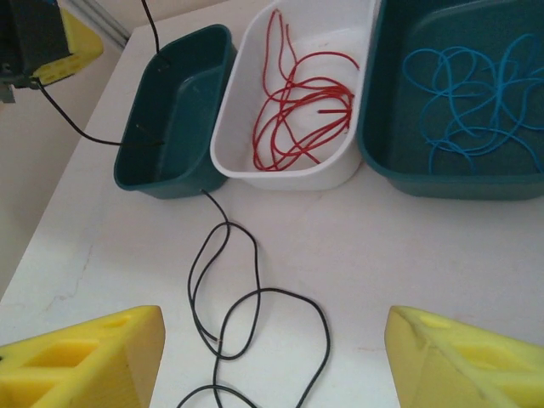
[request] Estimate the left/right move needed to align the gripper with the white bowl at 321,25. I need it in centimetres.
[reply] 6.0 cm to the right.
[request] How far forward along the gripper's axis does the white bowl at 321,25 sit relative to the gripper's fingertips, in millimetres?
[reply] Approx. 409 mm.
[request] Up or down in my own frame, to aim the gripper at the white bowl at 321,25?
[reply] Up.
